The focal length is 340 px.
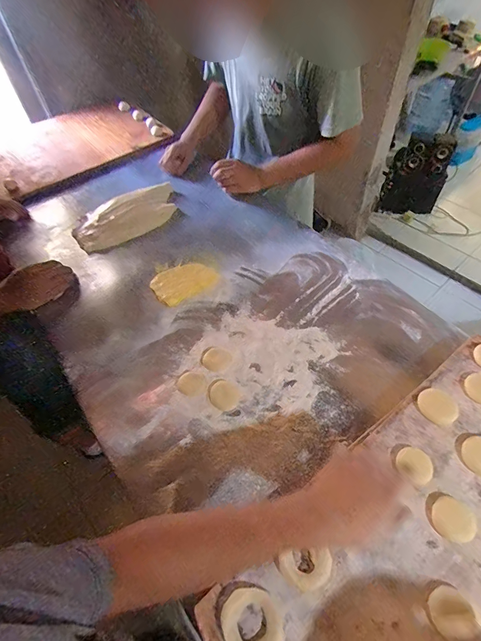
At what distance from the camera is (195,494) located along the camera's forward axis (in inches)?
19.89

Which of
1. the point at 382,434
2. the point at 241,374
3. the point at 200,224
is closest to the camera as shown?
the point at 382,434

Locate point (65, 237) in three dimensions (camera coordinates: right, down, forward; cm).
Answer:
(-42.9, -20.2, 83.0)

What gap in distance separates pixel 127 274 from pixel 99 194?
1.254 feet

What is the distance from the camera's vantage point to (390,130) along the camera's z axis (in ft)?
5.618

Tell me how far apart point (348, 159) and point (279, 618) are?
1.914 metres

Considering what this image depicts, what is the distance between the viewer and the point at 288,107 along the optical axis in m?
0.864

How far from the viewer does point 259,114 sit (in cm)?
87.9

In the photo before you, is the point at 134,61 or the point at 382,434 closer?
the point at 382,434

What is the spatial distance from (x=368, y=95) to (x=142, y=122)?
101.9 cm

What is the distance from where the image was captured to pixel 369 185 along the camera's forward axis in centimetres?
192.6

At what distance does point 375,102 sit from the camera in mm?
1572

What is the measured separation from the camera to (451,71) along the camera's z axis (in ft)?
6.652

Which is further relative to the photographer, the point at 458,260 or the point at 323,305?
the point at 458,260

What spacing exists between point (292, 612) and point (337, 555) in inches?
3.17

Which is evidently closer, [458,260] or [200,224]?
[200,224]

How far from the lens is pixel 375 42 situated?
4.537 ft

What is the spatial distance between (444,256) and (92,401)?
7.158 ft

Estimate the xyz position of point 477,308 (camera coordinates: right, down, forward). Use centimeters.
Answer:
(126.9, -6.2, 181.5)

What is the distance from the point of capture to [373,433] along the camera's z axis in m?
0.506

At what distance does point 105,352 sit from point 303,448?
0.417 meters

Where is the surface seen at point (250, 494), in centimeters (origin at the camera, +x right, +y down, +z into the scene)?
(1.4, 25.7, 49.9)

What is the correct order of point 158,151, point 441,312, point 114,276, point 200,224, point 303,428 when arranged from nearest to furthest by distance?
point 303,428, point 114,276, point 200,224, point 158,151, point 441,312
